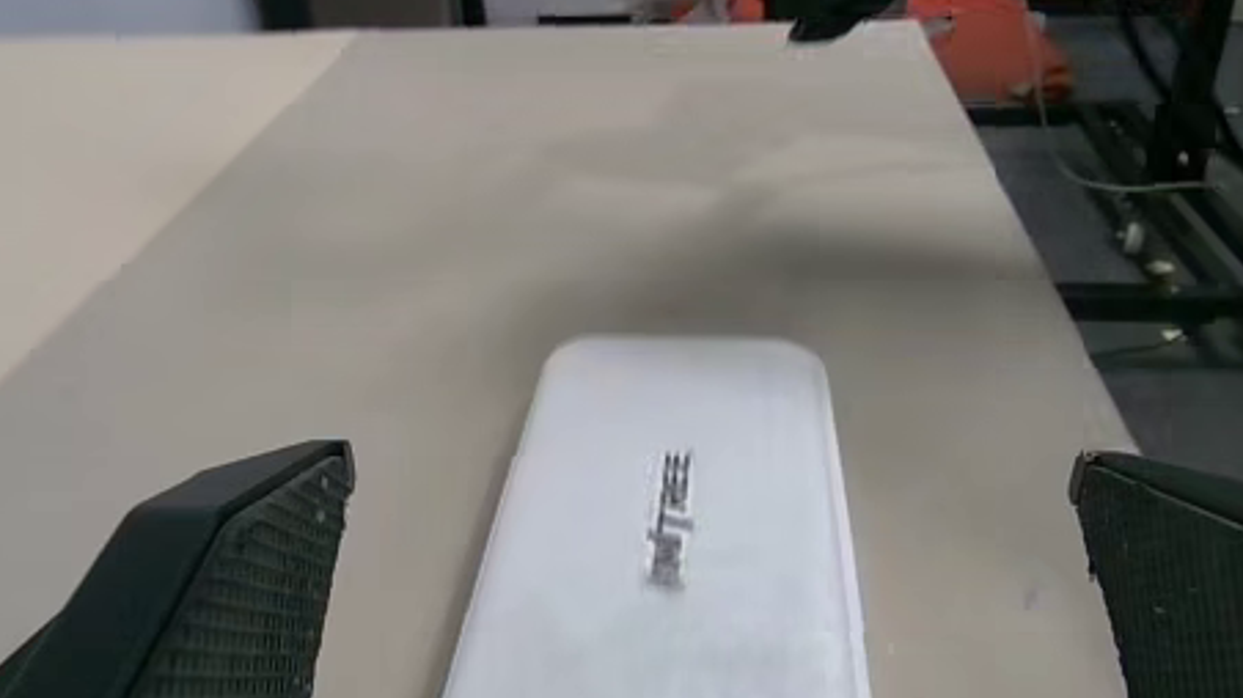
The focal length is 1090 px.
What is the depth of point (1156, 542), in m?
0.089
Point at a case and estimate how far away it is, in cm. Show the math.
Position in the image: (658, 644)
Edge pixels: (452, 665), (864, 665)
Size in the image = 864 − 452 = 412 px
Actual size ≈ 8.4 cm
Distance from the camera = focal length × actual size ÷ size in the image = 1090 × 8.4 ÷ 412 = 22.2 cm
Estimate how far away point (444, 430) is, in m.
0.339
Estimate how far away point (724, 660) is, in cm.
21.9
